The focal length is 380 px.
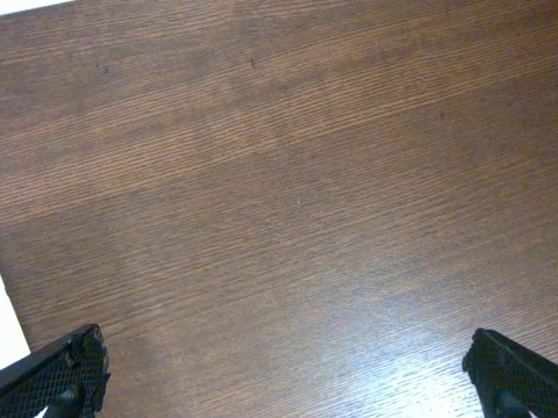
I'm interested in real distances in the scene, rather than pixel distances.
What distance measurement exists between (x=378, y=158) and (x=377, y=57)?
3.43 inches

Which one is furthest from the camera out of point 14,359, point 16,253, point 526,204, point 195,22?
point 526,204

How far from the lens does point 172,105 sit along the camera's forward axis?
294mm

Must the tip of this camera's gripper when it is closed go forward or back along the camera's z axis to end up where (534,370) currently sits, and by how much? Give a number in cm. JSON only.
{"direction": "back", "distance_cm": 2.4}

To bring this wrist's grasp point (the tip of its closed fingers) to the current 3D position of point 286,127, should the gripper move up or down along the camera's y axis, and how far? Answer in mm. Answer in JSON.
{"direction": "up", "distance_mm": 101}

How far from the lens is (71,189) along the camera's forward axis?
0.922 feet

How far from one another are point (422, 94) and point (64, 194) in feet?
0.978

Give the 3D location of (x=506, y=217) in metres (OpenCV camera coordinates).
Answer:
(0.199, 0.008, 0.323)

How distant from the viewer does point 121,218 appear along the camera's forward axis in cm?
28.4

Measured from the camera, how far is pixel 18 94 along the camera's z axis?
281 millimetres

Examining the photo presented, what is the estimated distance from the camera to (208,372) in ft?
0.936

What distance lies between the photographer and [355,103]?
0.313 meters

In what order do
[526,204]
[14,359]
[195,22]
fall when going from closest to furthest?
[14,359] → [195,22] → [526,204]

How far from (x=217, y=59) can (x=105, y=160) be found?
118 mm

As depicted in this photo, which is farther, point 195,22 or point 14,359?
point 195,22

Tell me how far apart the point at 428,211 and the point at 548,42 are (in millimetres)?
201

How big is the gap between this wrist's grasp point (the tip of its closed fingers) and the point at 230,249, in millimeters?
202

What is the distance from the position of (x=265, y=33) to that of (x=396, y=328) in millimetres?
264

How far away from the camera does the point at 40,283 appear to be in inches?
10.81

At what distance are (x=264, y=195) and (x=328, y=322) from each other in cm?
11.2

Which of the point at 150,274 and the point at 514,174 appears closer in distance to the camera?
the point at 150,274

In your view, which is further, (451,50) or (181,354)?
(451,50)

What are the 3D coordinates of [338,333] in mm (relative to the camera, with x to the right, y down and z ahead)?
(48, 99, 299)

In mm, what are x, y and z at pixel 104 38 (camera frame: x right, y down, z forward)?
(-134, -131, 291)

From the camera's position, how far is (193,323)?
0.938ft

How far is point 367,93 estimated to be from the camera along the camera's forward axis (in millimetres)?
315

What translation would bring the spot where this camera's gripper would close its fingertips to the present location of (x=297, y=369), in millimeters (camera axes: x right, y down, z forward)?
(12, 91, 198)
